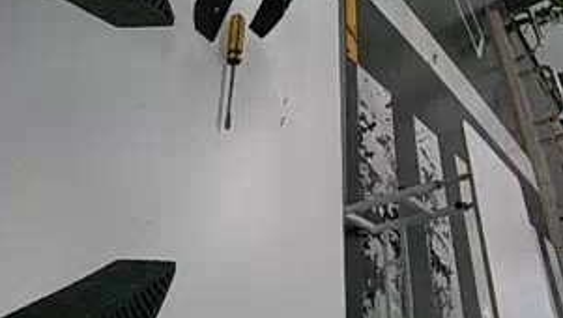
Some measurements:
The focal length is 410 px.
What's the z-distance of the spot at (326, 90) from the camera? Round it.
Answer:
Approx. 70 centimetres.
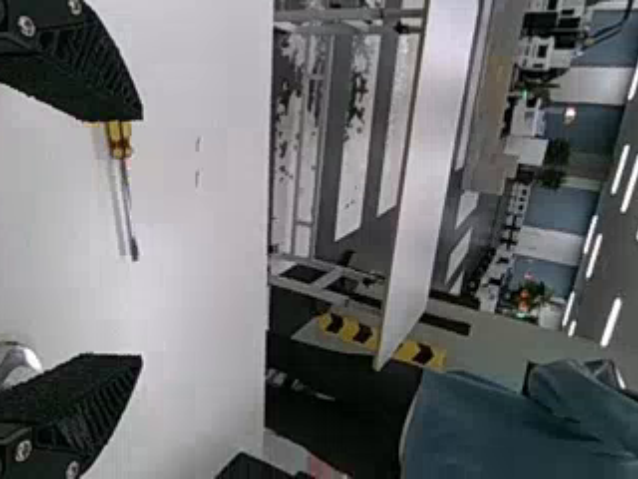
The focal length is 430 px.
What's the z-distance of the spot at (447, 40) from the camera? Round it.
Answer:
Approx. 127 centimetres.
